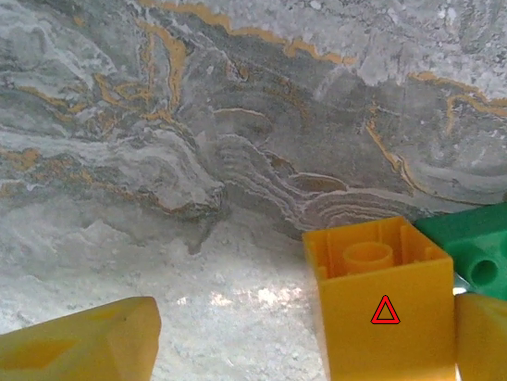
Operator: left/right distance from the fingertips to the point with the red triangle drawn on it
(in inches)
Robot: Just about 0.8 inches right.
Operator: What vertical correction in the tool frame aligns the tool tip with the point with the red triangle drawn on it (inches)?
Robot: About 0.3 inches up.
